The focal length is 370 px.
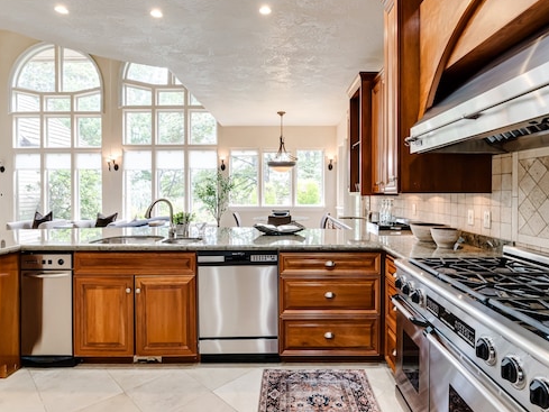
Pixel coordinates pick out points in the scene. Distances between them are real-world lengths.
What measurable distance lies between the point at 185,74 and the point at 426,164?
11.8 ft

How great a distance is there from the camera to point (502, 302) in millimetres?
1165

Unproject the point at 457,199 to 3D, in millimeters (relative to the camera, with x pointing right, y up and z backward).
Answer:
(1366, 51, -2682)

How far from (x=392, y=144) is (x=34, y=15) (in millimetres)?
3262

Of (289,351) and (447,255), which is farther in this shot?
(289,351)

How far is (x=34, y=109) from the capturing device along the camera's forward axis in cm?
952

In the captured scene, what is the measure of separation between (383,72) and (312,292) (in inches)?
75.7

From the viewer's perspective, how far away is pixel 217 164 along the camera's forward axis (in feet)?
29.6

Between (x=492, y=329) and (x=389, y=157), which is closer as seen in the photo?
(x=492, y=329)

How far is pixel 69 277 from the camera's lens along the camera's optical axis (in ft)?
8.65

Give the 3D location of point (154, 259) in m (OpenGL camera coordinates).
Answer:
(-0.85, -0.38, -2.62)

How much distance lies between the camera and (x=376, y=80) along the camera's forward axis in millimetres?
3438

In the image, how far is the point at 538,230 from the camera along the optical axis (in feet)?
6.00

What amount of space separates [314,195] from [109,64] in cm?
596

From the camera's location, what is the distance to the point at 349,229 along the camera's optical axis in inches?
147

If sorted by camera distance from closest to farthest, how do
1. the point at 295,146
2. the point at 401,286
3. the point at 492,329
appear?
the point at 492,329 → the point at 401,286 → the point at 295,146

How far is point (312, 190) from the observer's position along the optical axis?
8.90 meters

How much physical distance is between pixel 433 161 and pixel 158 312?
6.96 feet

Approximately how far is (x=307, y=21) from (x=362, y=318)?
2.55 metres

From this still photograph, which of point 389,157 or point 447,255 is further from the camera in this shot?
point 389,157

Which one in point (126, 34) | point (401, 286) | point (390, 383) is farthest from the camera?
point (126, 34)

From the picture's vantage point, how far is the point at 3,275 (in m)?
2.52

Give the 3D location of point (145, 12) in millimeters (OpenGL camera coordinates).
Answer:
(-1090, 1636, -3132)
